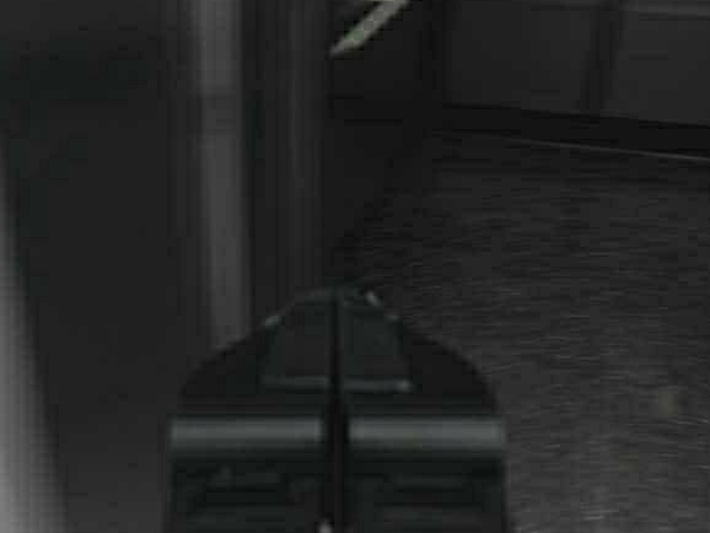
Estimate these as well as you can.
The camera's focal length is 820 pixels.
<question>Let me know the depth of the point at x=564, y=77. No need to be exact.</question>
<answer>223 centimeters</answer>
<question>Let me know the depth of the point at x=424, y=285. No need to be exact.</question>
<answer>167 centimeters</answer>
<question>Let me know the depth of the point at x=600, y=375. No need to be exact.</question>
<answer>146 centimeters</answer>
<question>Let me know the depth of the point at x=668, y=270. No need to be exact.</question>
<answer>175 centimeters</answer>
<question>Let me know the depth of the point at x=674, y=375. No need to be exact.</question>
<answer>148 centimeters</answer>
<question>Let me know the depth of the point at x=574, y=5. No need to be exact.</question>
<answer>212 centimeters</answer>
